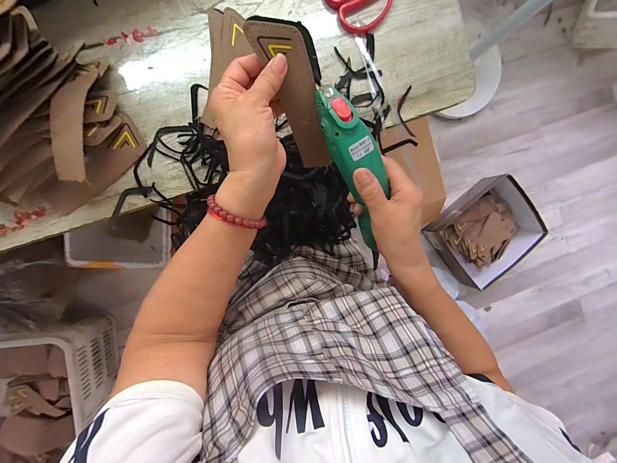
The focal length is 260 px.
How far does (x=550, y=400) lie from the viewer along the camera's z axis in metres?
1.143

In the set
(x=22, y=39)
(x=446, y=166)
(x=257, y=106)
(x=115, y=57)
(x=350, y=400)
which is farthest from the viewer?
(x=446, y=166)

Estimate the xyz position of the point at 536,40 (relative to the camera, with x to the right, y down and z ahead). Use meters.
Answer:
(0.894, -0.750, 1.014)

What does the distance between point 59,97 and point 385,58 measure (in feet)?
1.380

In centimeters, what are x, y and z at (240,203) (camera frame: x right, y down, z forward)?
(-6.2, -2.6, 23.9)

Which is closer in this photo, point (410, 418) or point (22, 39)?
point (410, 418)

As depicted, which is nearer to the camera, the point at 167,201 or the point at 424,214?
the point at 167,201

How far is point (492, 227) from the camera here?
911 millimetres

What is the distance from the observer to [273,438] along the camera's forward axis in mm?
168

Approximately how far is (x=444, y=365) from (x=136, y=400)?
24.7 centimetres

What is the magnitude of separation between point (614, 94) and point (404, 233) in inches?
58.54

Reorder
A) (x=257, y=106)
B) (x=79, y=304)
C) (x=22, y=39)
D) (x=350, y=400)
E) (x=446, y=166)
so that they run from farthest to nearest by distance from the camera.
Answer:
(x=446, y=166) > (x=79, y=304) > (x=22, y=39) > (x=257, y=106) > (x=350, y=400)

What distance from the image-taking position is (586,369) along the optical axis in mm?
1121

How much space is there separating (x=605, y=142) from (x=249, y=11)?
1435mm

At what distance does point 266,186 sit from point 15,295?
82.3cm

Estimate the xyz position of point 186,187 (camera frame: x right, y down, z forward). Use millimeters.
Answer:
(-173, -62, 367)

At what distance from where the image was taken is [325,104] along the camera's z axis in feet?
0.805

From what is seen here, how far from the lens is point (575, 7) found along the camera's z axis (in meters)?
1.037

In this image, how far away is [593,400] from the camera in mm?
1141

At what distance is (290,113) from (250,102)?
6.8cm

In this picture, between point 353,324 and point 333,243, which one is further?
point 333,243

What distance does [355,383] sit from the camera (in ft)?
0.599

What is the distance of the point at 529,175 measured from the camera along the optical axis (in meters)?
1.043
